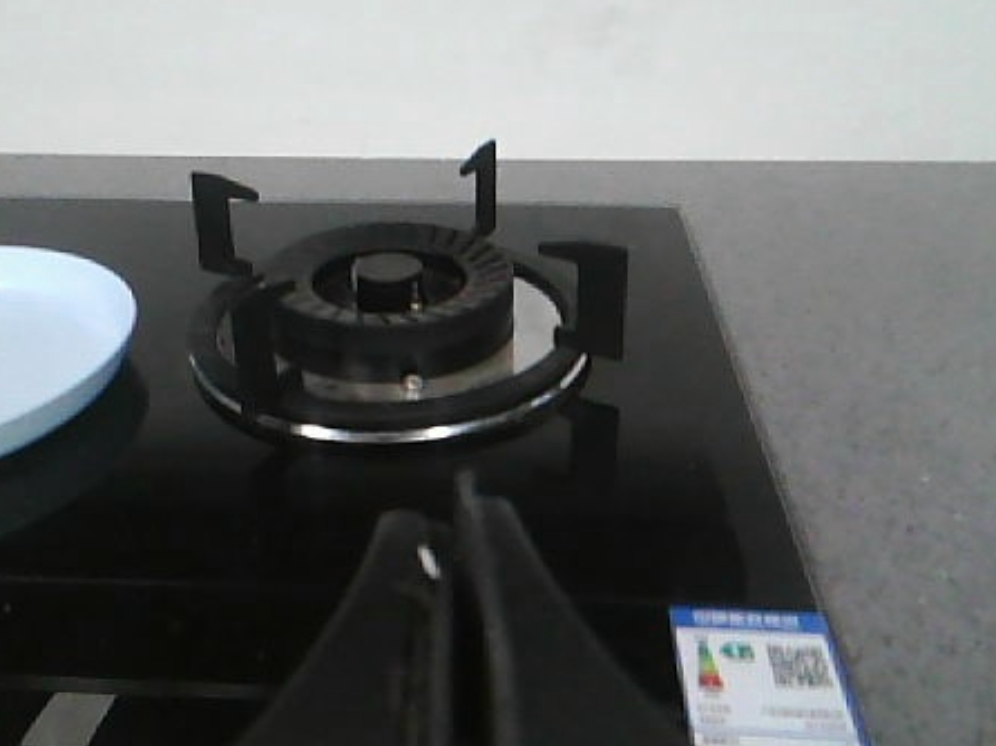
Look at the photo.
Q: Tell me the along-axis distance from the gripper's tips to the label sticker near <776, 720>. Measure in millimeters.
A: 138 millimeters.
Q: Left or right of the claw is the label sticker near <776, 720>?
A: Pretty sure it's right.
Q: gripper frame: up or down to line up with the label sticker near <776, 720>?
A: Shift down.
